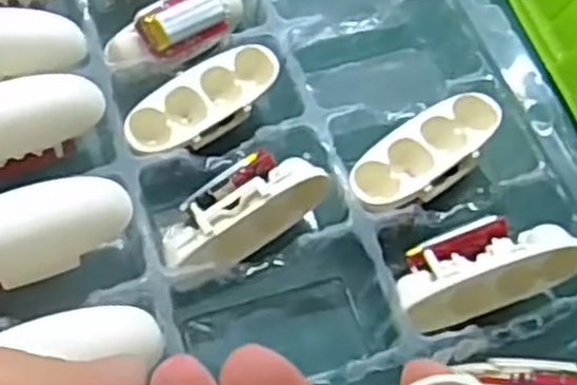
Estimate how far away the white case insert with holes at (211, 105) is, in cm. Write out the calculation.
Edges: (130, 148), (276, 56)
Physical size: about 6.5 cm
Size in the image = sqrt((276 - 130)^2 + (148 - 56)^2) = 173 px
Focal length: about 800 px
Depth = focal length * physical size / size in the image = 800 * 6.5 / 173 = 30.1 cm
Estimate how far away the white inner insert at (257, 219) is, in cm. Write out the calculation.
Edges: (167, 268), (309, 161)
Physical size: about 6.2 cm
Size in the image = sqrt((309 - 167)^2 + (268 - 161)^2) = 178 px
Depth = focal length * physical size / size in the image = 800 * 6.2 / 178 = 27.9 cm
